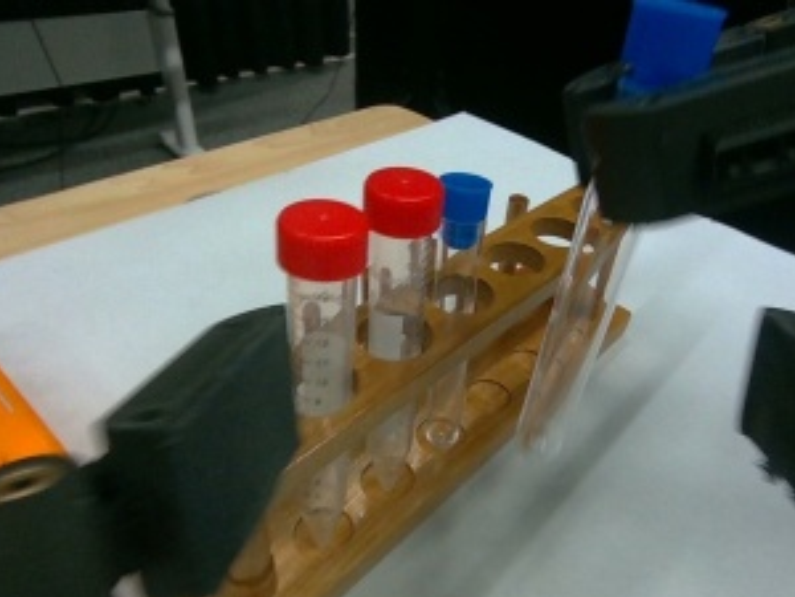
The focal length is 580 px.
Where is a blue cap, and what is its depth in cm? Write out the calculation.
Pixel: (674, 27)
Endpoints: (627, 44), (711, 54)
Apparent span = √((711 - 627)² + (54 - 44)²) = 85 px
Physical span ≈ 1.5 cm
Depth = focal length × physical span / apparent span = 580 × 1.5 / 85 = 10.2 cm
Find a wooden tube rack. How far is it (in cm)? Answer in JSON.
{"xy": [292, 577], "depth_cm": 18.3}
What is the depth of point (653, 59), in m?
0.107
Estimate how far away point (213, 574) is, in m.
0.070
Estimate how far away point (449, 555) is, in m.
0.210
